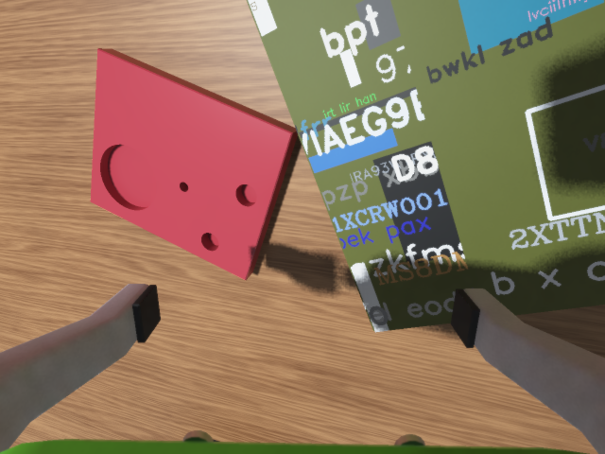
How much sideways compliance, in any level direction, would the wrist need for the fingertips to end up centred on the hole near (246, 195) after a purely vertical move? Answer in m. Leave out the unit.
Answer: 0.047
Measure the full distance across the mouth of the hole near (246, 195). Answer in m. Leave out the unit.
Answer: 0.010
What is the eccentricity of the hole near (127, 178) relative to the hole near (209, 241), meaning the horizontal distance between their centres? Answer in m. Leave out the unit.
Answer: 0.052
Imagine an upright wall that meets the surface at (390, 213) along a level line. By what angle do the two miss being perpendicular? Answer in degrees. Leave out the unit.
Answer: 0
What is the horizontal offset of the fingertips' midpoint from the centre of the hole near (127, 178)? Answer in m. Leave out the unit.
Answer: 0.108
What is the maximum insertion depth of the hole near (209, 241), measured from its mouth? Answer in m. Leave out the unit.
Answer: 0.006
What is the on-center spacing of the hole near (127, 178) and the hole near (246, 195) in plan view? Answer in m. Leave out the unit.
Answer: 0.065
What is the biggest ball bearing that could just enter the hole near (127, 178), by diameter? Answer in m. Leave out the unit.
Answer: 0.034
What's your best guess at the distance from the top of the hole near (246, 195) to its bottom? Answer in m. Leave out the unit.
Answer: 0.006
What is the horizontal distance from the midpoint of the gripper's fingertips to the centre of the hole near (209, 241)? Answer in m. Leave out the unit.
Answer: 0.062
